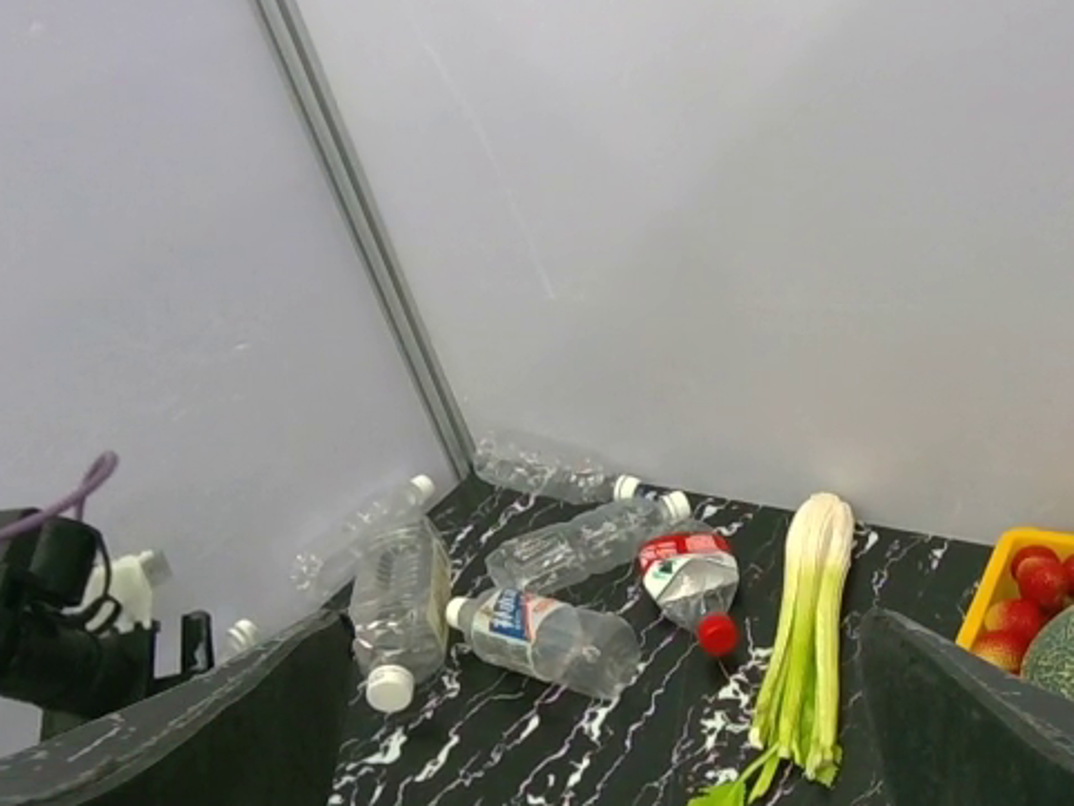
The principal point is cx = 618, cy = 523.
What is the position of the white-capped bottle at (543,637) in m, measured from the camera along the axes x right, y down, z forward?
[-0.064, 0.097, 0.747]
